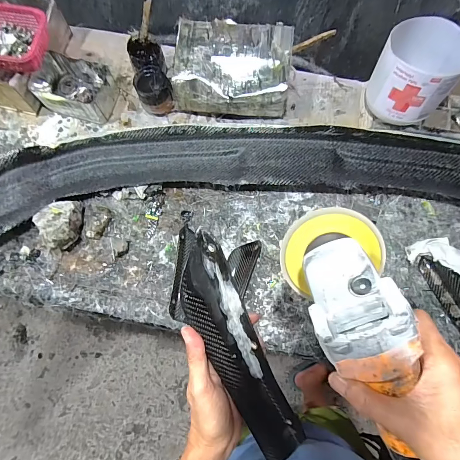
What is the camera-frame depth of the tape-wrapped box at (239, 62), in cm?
67.6
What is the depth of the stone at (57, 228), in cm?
61.5
